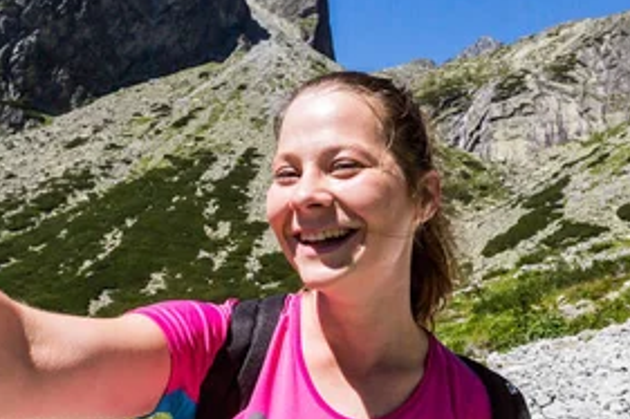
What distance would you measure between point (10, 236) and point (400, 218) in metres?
61.4

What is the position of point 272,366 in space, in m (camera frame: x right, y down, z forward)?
(-0.14, 0.54, 2.09)

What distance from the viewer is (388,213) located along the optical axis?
2071 mm

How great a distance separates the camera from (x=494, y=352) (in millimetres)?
11060

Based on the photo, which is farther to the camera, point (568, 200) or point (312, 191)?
point (568, 200)

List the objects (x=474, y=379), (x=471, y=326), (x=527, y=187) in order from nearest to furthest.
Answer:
1. (x=474, y=379)
2. (x=471, y=326)
3. (x=527, y=187)

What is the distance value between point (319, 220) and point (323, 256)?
4.7 inches

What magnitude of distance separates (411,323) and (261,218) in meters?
53.0

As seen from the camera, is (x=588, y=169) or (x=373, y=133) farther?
(x=588, y=169)

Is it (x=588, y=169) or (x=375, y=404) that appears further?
(x=588, y=169)

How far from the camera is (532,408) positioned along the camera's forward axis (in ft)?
23.9

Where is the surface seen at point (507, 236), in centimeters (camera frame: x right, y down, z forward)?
(1429, 200, 4442)

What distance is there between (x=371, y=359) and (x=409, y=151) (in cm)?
79

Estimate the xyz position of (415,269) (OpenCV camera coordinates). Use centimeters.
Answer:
(49, 29, 289)

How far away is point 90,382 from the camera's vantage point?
1.68 m

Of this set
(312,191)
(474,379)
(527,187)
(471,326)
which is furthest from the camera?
(527,187)

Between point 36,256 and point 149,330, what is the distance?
52023 millimetres

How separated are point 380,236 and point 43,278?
45.6m

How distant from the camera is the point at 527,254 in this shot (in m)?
34.4

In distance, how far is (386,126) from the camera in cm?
222

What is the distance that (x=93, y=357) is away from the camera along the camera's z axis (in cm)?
168

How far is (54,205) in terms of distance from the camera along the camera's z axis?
214ft

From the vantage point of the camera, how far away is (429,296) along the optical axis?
2.88 m
